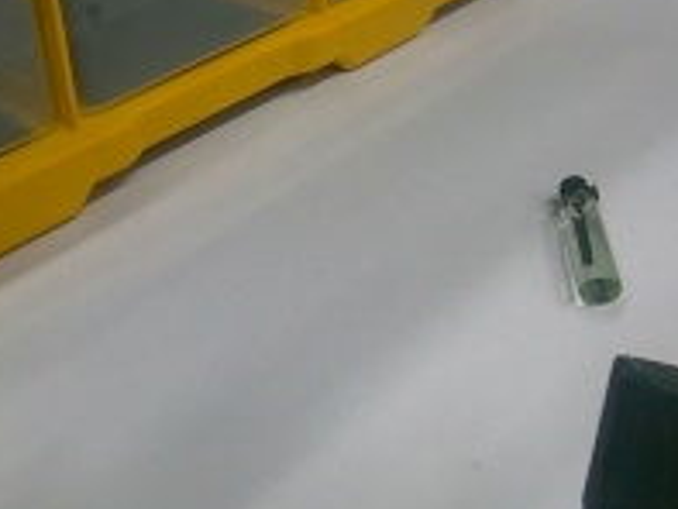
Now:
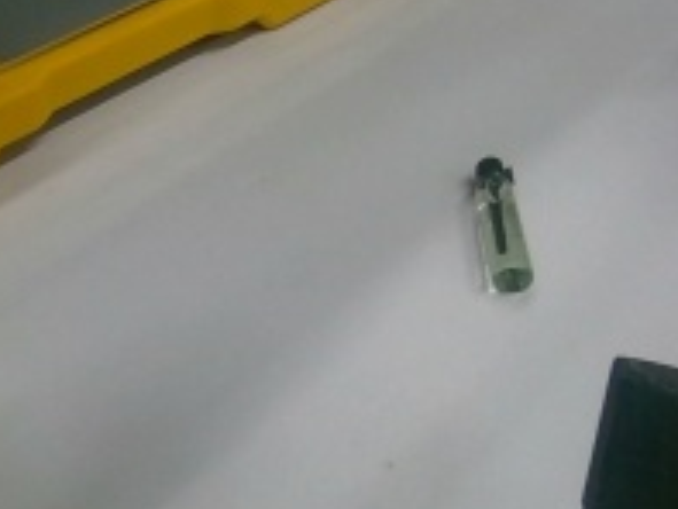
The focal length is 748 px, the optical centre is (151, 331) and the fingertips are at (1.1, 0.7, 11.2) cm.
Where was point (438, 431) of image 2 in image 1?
[526, 435]
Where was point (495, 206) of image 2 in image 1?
[580, 222]
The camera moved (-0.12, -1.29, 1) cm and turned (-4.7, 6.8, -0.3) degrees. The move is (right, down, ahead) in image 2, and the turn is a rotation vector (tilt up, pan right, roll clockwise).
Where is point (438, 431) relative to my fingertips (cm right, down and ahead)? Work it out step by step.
Same point in image 1: (526, 435)
Lens distortion: small
Corrected for the turn = (526, 435) rotated by (4.7, -6.8, 0.3) degrees = (418, 371)
Disparity in y = 371 - 431 = -60 px
Pixels from centre = 371 - 331 = 40 px
Depth = (focal length * move down - pixels from centre * move ahead) / disparity = (748 * (-1.29) - 40 * 1) / (-60) = (-964.92 - 40) / (-60) = -1004.92 / (-60) = 16.7 cm
Right of the camera = (x - centre x) * depth / focal length = (438 - 151) * 16.7 / 748 = 6.4 cm
Down from the camera = (y - centre y) * depth / focal length = (431 - 331) * 16.7 / 748 = 2.2 cm
Offset = (right, down, depth) - fingertips = (6.4, 2.2, 16.7) - (1.1, 0.7, 11.2) = (5.3, 1.5, 5.5) cm
Between the fingers? no
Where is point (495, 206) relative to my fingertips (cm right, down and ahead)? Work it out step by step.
Same point in image 1: (580, 222)
Lens distortion: small
Corrected for the turn = (580, 222) rotated by (4.7, -6.8, 0.3) degrees = (475, 169)
Disparity in y = 169 - 206 = -37 px
Pixels from centre = 169 - 331 = -162 px
Depth = (focal length * move down - pixels from centre * move ahead) / disparity = (748 * (-1.29) - (-162) * 1) / (-37) = (-964.92 - (-162)) / (-37) = -802.92 / (-37) = 21.7 cm
Right of the camera = (x - centre x) * depth / focal length = (495 - 151) * 21.7 / 748 = 10.0 cm
Down from the camera = (y - centre y) * depth / focal length = (206 - 331) * 21.7 / 748 = -3.6 cm
Offset = (right, down, depth) - fingertips = (10.0, -3.6, 21.7) - (1.1, 0.7, 11.2) = (8.9, -4.3, 10.5) cm
Between the fingers? no
